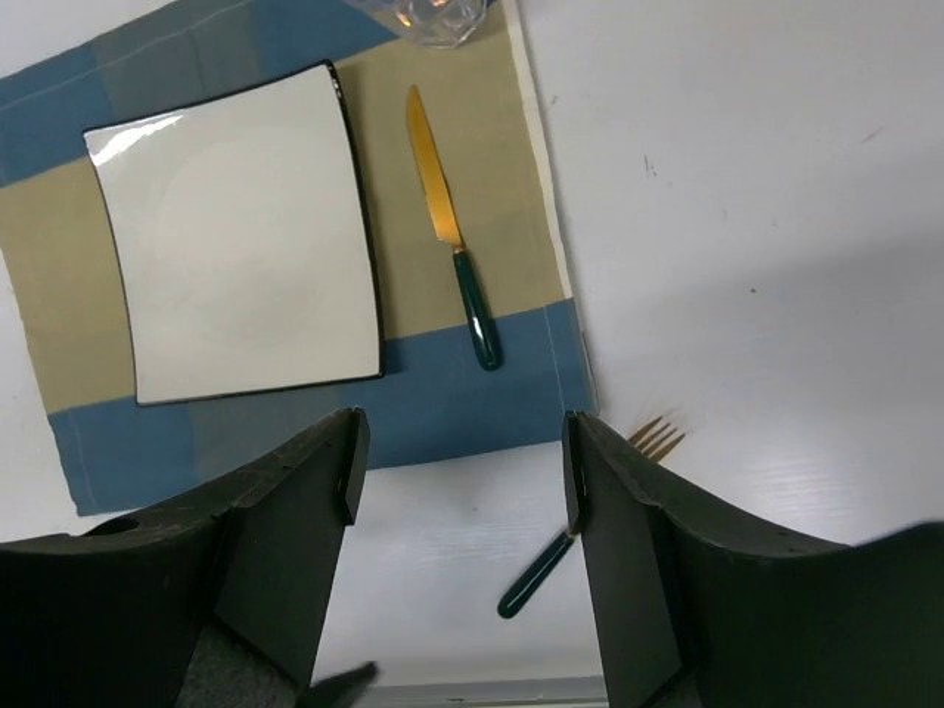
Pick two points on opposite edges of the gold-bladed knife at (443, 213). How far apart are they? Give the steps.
Actual size ~ 18.9 cm
Opposite edges: (407, 102), (494, 370)
Size in the image = sqrt((494 - 407)**2 + (370 - 102)**2) = 282 px
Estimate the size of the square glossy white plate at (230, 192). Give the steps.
Actual size ~ 21.6 cm
Opposite edges: (211, 100), (268, 388)
Size in the image = sqrt((268 - 211)**2 + (388 - 100)**2) = 294 px
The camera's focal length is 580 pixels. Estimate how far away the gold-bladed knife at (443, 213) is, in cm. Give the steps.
Distance = focal length * actual size / size in the image = 580 * 18.9 / 282 = 38.9 cm
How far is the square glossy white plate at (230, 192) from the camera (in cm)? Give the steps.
Distance = focal length * actual size / size in the image = 580 * 21.6 / 294 = 42.6 cm
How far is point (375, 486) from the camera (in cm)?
43.6
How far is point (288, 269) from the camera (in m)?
0.42
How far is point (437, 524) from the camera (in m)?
0.43
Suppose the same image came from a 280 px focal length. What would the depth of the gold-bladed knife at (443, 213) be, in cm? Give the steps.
Distance = focal length * actual size / size in the image = 280 * 18.9 / 282 = 18.8 cm
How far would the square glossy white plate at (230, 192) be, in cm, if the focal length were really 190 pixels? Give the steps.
Distance = focal length * actual size / size in the image = 190 * 21.6 / 294 = 14.0 cm
